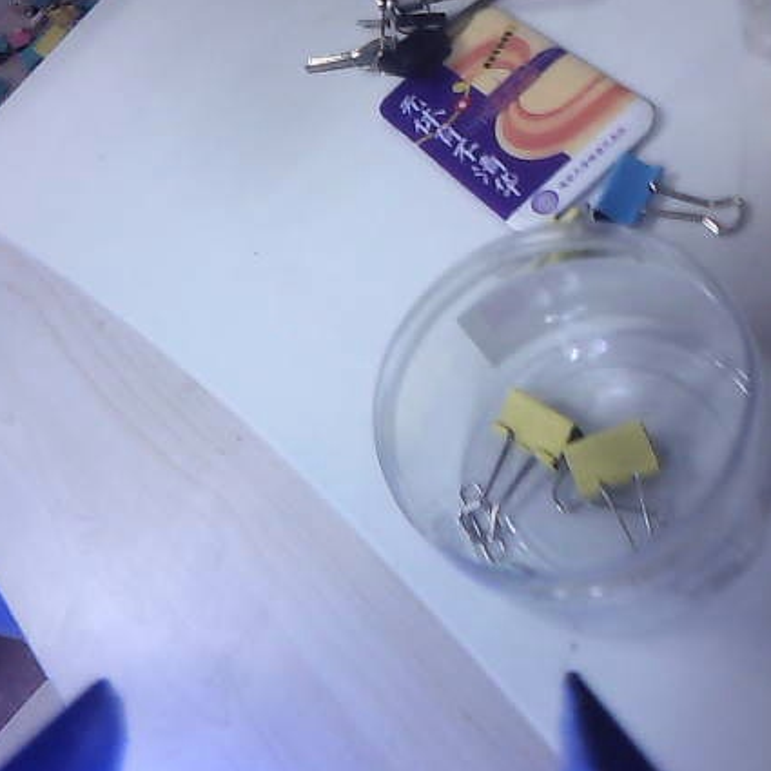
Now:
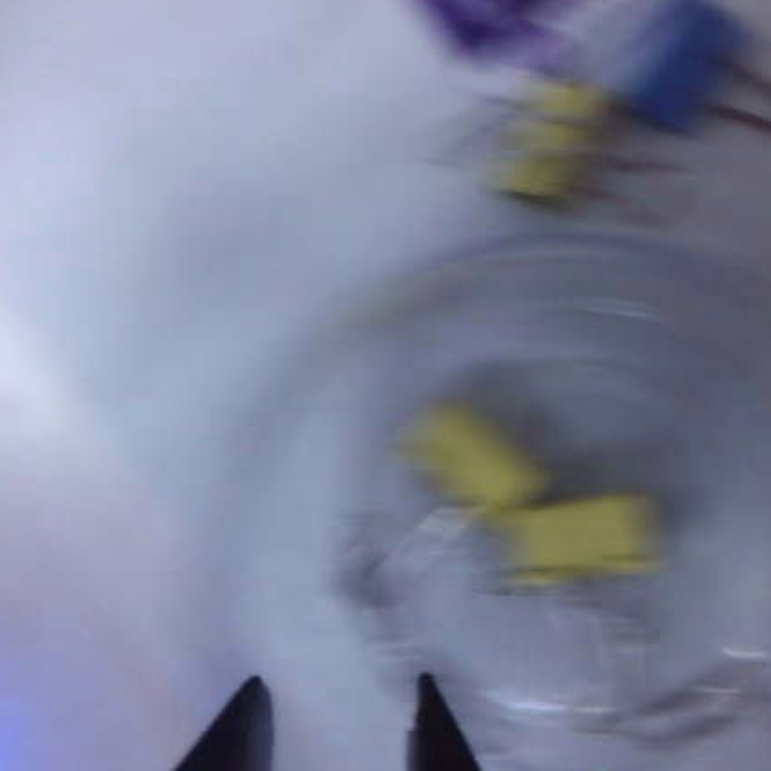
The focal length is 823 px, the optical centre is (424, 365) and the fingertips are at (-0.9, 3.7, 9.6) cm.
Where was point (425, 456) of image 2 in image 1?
[499, 424]
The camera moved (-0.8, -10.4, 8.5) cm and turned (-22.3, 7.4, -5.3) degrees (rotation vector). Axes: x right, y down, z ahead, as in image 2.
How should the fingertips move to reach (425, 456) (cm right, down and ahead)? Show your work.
Match in image 1: (499, 424)
Lens distortion: small
With the camera's turn undone = (499, 424) rotated by (22.3, -7.4, 5.3) degrees = (402, 97)
Parallax in y = 97 - 456 = -359 px
Pixels from centre = 97 - 365 = -268 px
Depth = (focal length · move down - pixels from centre · move ahead) / parallax = (823 · (-10.4) - (-268) · 8.5) / (-359) = (-8559.2 - (-2278)) / (-359) = -6281.2 / (-359) = 17.5 cm
Right of the camera = (x - centre x) · depth / focal length = (425 - 424) · 17.5 / 823 = 0.0 cm
Down from the camera = (y - centre y) · depth / focal length = (456 - 365) · 17.5 / 823 = 1.9 cm
From the fingertips = (right, down, depth) - fingertips = (0.0, 1.9, 17.5) - (-0.9, 3.7, 9.6) = (0.9, -1.8, 7.9) cm
Would closing now pinch that exact spot? no
